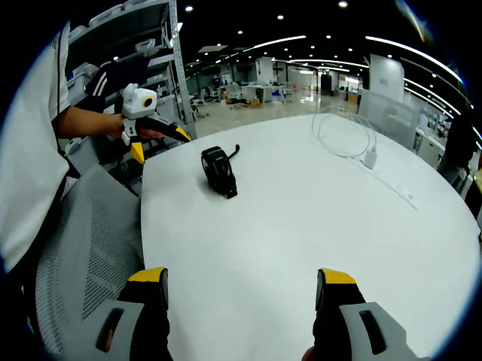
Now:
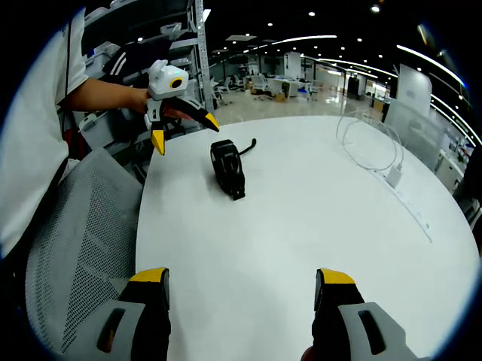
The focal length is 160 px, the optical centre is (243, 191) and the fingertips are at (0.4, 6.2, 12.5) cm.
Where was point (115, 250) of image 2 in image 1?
[121, 260]
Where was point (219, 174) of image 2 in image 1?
[211, 177]
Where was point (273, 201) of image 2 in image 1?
[263, 196]
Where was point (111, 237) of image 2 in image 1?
[115, 248]
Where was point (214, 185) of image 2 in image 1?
[207, 188]
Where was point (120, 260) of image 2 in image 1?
[127, 270]
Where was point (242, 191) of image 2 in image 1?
[234, 189]
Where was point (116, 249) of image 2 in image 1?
[121, 259]
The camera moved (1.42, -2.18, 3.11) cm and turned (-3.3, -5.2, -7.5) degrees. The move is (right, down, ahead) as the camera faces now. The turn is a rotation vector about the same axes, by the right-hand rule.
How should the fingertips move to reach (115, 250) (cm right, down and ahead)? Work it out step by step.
In image 1: (121, 260)
Lens distortion: too large to triangulate
Depth ≈ 19.7 cm
Right of the camera ≈ -22.2 cm
Down from the camera ≈ 10.1 cm
Offset = (right, down, depth) - fingertips = (-22.2, 10.1, 19.7) - (0.4, 6.2, 12.5) = (-22.6, 3.9, 7.2) cm
Between the fingers? no
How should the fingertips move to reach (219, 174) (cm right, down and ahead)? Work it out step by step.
In image 1: (211, 177)
Lens distortion: small
Without the rotation = (211, 177) rotated by (3.3, 5.2, 7.5) degrees = (228, 165)
Disparity in x = 228 - 219 = 9 px, too small to triangulate
Depth ≈ 28.6 cm
Right of the camera ≈ -4.3 cm
Down from the camera ≈ -3.2 cm
Offset = (right, down, depth) - fingertips = (-4.3, -3.2, 28.6) - (0.4, 6.2, 12.5) = (-4.7, -9.4, 16.1) cm
Between the fingers? no
